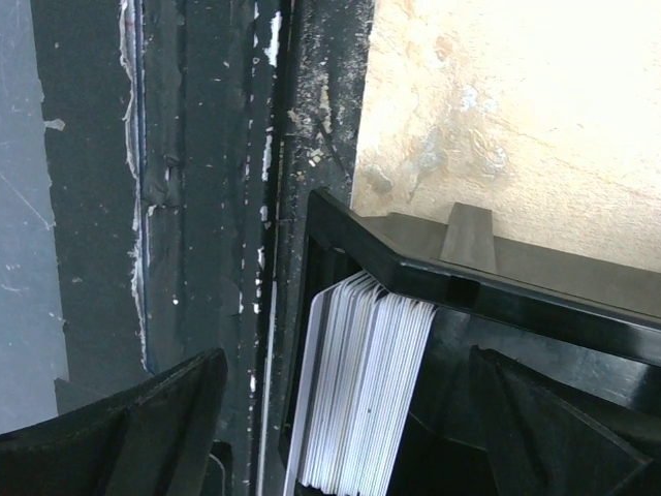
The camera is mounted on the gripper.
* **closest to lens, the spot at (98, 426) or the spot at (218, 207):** spot at (98, 426)
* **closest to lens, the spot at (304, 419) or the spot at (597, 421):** spot at (597, 421)
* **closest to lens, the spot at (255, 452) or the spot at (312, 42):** spot at (312, 42)
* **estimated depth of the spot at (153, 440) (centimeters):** 9.3
